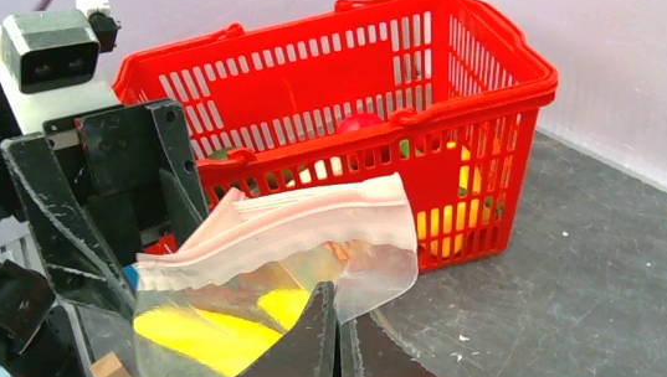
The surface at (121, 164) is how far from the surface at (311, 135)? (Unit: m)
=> 0.487 meters
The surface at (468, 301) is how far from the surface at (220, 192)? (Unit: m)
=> 0.301 meters
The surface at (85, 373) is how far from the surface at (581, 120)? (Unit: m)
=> 0.748 meters
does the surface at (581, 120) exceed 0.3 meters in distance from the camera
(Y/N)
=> Y
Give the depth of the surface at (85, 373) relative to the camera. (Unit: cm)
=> 61.5 centimeters
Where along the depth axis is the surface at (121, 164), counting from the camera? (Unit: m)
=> 0.326 meters
